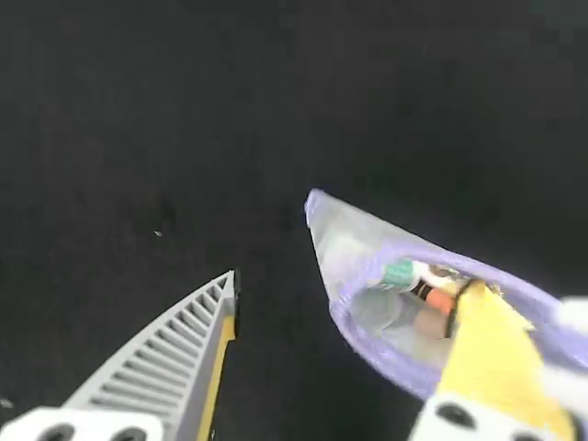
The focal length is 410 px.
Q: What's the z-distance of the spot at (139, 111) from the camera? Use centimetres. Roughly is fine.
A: 37 centimetres.
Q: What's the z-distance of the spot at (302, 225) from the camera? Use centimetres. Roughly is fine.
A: 35 centimetres.
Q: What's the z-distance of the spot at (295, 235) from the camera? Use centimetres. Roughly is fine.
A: 35 centimetres.
